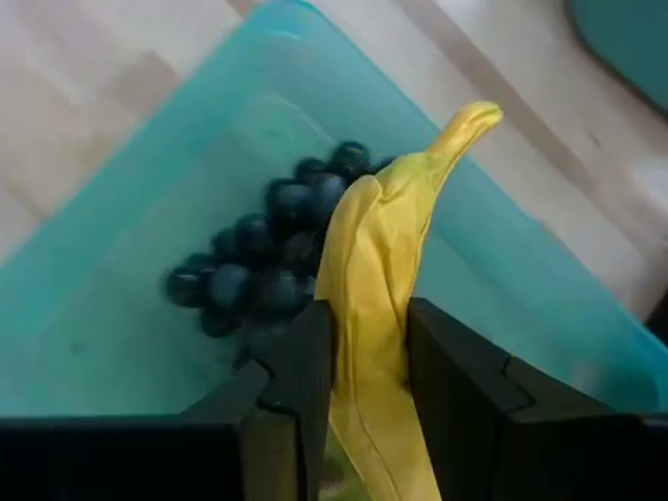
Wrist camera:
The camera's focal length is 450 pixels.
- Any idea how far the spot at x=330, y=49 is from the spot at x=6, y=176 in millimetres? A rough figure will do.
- Straight line: 163mm.
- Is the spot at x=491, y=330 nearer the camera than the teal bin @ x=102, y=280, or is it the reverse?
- Should be the teal bin @ x=102, y=280.
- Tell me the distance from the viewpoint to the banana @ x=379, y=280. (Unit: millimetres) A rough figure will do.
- About 101mm from the camera.
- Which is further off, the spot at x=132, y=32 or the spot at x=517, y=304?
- The spot at x=517, y=304 lies farther out.
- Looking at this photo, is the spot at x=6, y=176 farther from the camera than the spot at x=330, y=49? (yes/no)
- No
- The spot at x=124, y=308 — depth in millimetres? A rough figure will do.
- That's 205mm.
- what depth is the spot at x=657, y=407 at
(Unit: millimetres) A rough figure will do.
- I'd estimate 252mm.
